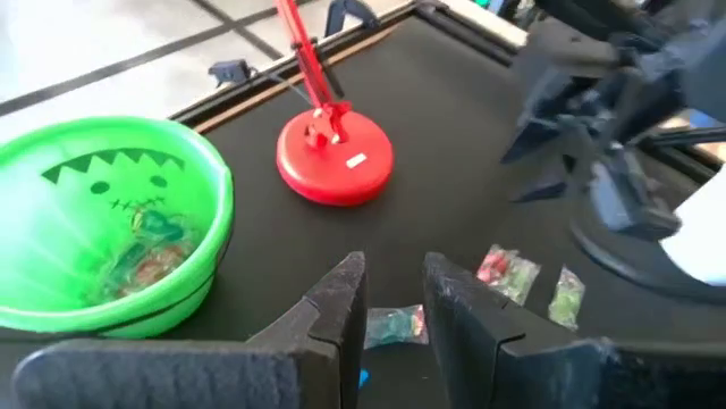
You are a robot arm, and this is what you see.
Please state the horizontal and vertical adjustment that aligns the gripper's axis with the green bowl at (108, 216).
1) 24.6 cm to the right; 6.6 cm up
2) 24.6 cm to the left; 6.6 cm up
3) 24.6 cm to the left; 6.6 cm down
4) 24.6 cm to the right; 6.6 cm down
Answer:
3) 24.6 cm to the left; 6.6 cm down
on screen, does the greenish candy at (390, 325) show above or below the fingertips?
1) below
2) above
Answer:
1) below
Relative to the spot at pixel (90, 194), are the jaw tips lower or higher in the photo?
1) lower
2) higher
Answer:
1) lower
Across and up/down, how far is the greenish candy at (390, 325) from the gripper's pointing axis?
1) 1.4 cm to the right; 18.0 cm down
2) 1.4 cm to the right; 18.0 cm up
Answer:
1) 1.4 cm to the right; 18.0 cm down
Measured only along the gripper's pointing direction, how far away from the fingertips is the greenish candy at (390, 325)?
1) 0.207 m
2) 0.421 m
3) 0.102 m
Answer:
1) 0.207 m
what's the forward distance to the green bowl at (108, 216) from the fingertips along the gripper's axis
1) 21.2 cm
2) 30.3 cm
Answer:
1) 21.2 cm
